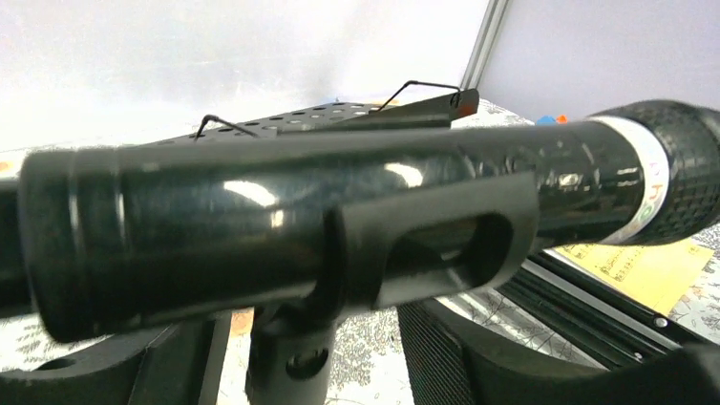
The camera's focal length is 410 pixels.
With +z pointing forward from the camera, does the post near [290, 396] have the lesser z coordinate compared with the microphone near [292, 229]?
no
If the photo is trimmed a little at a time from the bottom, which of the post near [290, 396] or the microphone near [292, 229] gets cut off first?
the post
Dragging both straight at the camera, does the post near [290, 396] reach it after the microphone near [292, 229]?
yes
